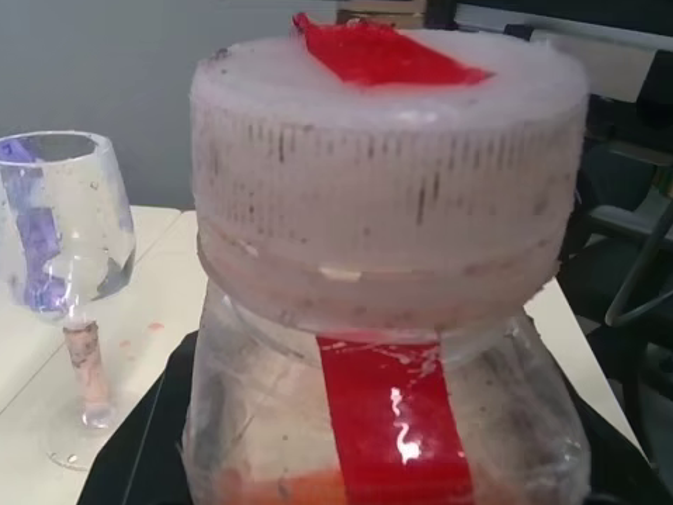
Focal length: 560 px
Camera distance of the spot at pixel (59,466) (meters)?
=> approx. 0.297 m
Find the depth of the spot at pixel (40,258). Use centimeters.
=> approx. 24.8 cm
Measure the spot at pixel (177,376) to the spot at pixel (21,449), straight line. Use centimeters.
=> approx. 30.2 cm
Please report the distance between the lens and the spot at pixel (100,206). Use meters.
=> approx. 0.257 m
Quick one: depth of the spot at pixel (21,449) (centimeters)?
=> approx. 30.6 cm
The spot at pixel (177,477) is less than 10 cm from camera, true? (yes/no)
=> yes
